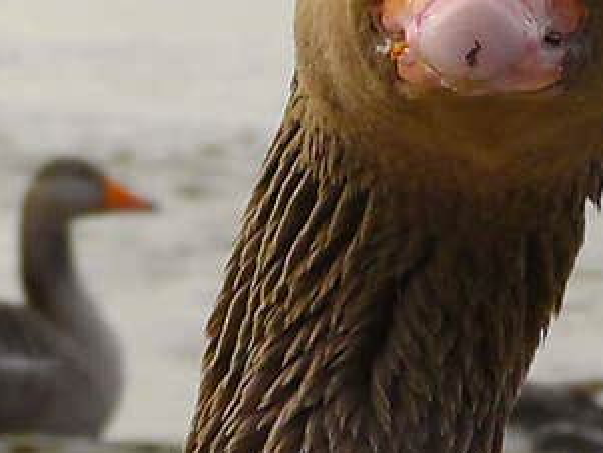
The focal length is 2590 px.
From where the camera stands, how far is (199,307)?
18.0m

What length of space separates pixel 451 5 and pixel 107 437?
911 centimetres

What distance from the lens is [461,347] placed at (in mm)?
2908

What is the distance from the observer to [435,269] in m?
2.84

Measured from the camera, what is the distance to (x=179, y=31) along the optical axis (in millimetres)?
48264

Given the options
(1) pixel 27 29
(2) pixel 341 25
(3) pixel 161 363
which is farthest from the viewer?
(1) pixel 27 29

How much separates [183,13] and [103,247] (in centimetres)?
3098

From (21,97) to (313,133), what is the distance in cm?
3232

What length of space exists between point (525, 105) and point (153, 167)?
80.3ft

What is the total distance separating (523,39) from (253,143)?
27.3 meters

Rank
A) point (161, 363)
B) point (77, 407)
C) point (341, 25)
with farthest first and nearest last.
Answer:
point (161, 363) → point (77, 407) → point (341, 25)

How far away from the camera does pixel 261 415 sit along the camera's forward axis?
3.01 metres

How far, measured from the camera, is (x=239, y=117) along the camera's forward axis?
32434 millimetres

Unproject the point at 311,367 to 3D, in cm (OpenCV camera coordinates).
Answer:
(1, 16, 295)

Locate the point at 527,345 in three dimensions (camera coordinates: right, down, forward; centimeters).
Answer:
(26, 14, 298)

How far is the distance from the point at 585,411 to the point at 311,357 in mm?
7087

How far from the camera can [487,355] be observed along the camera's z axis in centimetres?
293

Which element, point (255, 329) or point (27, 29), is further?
point (27, 29)

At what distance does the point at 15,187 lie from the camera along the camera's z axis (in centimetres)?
2596

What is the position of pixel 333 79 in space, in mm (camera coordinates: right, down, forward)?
(32, -147, 2589)

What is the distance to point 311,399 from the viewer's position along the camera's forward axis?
295cm

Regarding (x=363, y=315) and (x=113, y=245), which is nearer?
(x=363, y=315)

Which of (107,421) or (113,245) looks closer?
(107,421)
